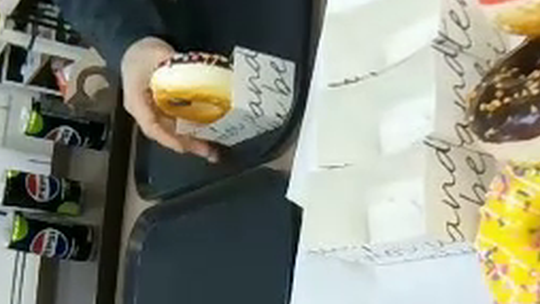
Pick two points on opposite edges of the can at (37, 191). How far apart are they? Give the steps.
Real size ≈ 9.4 cm
Endpoints: (4, 187), (80, 198)
Apparent size = √((80 − 4)² + (198 − 187)²) = 77 px
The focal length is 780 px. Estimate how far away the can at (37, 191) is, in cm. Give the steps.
Distance from the camera = focal length × real size / apparent size = 780 × 9.4 / 77 = 95.2 cm
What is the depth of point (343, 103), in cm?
46.0
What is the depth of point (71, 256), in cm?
89.4
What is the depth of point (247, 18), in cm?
63.7
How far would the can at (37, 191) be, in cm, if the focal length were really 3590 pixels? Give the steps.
Distance from the camera = focal length × real size / apparent size = 3590 × 9.4 / 77 = 438.3 cm
